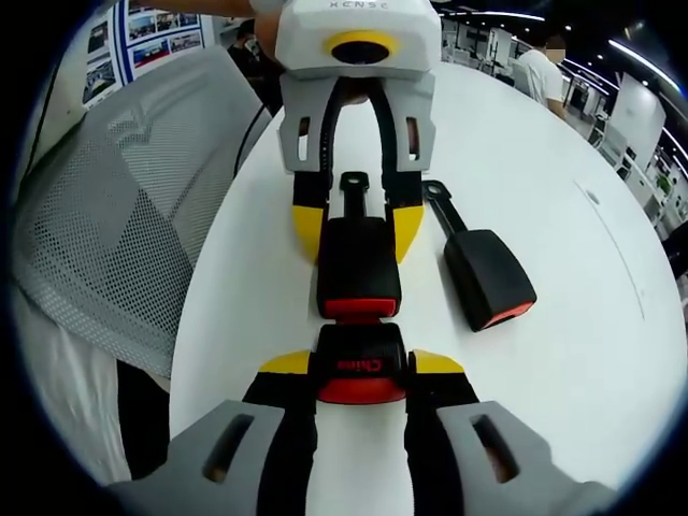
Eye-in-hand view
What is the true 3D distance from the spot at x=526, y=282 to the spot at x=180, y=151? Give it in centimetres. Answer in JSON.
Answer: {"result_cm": 35.5}
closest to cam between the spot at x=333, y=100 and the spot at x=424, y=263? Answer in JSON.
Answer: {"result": "spot at x=333, y=100"}
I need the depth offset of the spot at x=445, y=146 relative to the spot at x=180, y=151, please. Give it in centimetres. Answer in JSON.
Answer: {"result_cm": 7.2}
